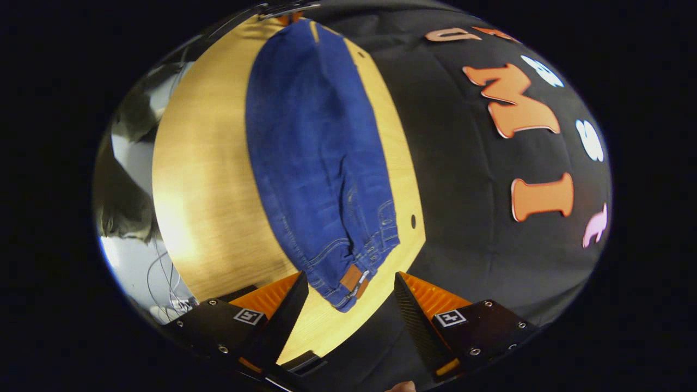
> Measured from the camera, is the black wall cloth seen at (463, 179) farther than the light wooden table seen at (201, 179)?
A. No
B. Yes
B
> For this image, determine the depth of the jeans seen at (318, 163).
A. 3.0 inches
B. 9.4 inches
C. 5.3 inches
B
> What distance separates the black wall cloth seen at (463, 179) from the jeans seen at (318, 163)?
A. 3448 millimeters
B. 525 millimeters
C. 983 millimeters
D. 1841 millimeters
B
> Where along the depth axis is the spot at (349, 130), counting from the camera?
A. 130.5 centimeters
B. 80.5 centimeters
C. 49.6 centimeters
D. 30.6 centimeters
D
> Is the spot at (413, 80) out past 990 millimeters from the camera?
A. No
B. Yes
A
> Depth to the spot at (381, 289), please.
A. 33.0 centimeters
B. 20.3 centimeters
A
